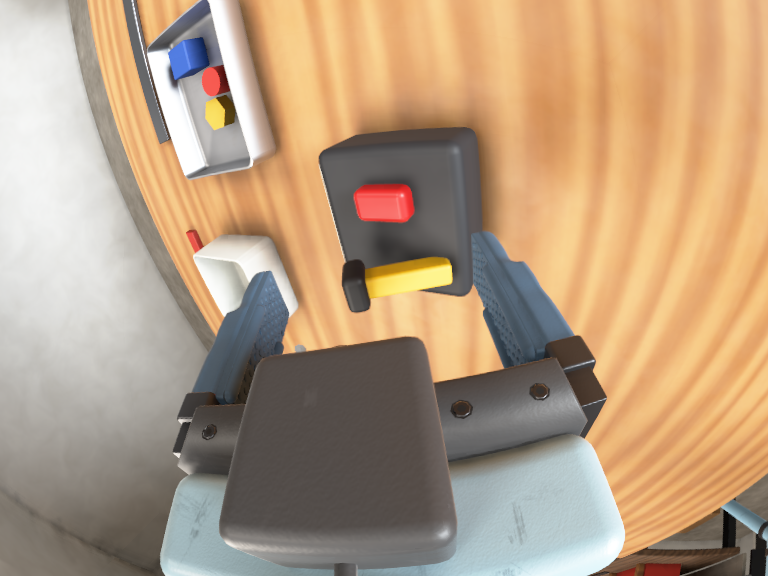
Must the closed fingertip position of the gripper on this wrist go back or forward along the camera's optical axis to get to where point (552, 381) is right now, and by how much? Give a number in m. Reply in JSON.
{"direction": "back", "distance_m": 0.092}

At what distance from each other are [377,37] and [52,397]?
4.02 meters

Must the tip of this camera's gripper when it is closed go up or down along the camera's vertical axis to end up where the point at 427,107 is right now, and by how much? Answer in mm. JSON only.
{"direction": "up", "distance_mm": 119}

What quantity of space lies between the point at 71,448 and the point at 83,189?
2.73 m

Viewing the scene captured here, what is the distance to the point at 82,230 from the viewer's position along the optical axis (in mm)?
2281

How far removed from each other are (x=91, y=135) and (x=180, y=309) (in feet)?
7.47

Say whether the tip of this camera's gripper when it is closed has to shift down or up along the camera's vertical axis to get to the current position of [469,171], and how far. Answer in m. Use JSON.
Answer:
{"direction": "up", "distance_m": 0.064}

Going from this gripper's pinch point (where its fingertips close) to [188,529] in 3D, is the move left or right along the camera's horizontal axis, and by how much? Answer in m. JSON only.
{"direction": "left", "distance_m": 0.036}

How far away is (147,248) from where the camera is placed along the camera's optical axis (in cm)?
299.4

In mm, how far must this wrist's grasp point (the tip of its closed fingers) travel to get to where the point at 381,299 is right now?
189

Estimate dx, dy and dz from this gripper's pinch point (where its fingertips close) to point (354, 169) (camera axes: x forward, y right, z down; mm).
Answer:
(43, -14, -69)

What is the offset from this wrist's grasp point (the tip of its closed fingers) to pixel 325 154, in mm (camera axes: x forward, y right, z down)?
(47, -34, -82)

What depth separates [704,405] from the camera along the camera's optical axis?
22.2 cm

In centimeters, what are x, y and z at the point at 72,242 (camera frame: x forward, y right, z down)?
(219.9, -302.2, -44.1)

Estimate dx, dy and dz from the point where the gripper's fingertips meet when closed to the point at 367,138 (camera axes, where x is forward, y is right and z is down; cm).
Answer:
(5.3, -0.6, -9.6)

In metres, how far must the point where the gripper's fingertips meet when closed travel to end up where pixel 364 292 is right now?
0.05

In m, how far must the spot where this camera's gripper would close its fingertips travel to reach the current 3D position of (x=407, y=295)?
0.17

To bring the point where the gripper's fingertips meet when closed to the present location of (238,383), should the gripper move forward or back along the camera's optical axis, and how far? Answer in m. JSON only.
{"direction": "back", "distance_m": 0.059}

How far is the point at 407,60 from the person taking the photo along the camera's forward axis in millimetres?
190

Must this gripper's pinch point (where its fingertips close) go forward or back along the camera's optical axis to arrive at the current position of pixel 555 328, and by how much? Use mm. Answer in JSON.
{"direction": "back", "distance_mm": 68}
